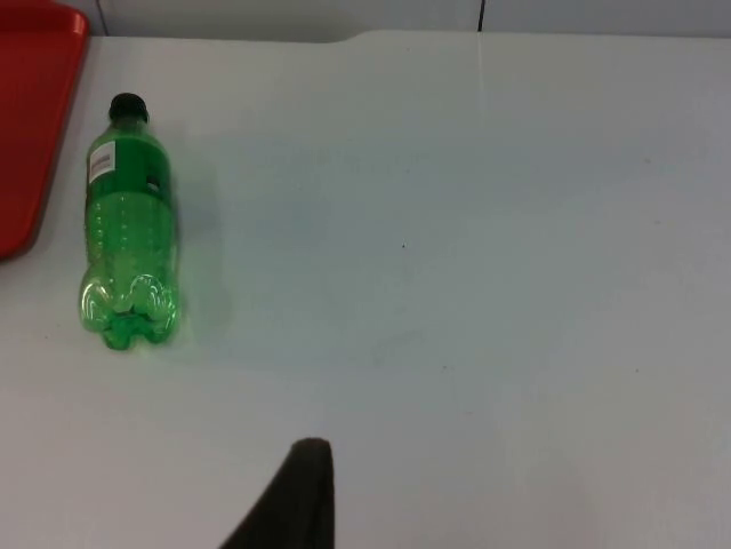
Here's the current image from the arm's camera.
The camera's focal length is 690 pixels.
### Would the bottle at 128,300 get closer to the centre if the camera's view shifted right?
no

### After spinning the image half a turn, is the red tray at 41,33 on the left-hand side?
no

